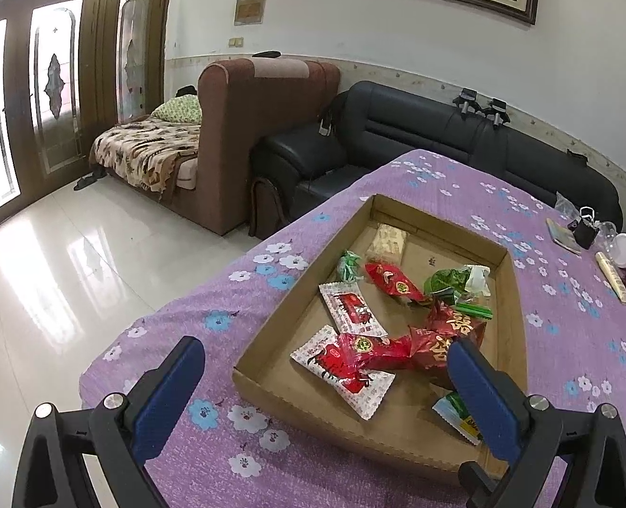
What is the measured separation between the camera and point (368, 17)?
1.395m

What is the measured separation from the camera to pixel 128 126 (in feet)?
6.427

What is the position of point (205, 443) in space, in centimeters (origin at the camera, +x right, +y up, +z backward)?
(-7.0, -11.9, -14.8)

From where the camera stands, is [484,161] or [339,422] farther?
[484,161]

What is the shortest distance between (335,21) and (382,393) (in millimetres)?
2131

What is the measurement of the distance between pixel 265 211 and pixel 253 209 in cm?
9.0

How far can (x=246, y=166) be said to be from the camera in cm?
139.1

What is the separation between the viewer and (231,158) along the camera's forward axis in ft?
4.215

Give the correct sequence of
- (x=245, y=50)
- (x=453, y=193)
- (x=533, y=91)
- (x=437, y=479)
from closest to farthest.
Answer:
(x=437, y=479), (x=453, y=193), (x=533, y=91), (x=245, y=50)

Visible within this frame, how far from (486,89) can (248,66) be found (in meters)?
1.317

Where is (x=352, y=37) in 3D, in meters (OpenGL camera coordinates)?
(0.241, 1.423, -1.520)

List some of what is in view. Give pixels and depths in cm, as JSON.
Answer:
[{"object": "black sofa", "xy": [425, 136], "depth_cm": 139.6}, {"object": "green packet", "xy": [457, 413], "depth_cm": 17.0}, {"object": "beige bar", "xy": [387, 242], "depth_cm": 32.6}, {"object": "shallow cardboard tray", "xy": [264, 330], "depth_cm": 19.4}]

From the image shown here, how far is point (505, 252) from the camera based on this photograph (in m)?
0.325

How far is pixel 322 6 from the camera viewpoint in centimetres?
147.3

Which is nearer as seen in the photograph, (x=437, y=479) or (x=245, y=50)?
(x=437, y=479)

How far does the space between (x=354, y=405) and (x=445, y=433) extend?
0.249 feet

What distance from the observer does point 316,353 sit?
207 mm

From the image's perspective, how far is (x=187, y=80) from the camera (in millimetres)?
2356
